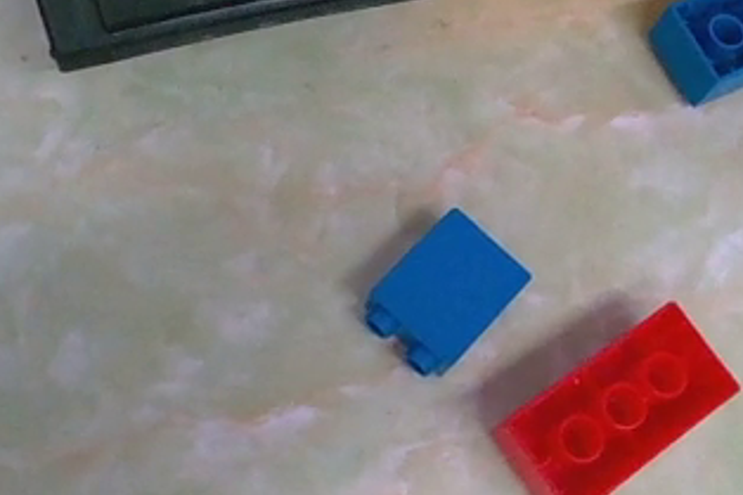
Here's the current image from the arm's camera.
The loose red brick at (618,408) stays put; if you carried the loose blue brick at (448,287) there, would you move it right or left across the image?

right

Is the measured width of the loose red brick at (618,408) below 20 millimetres?

nope

Can you tell me if the loose blue brick at (448,287) is narrow enough for a gripper that opens to 17 millimetres?

nope

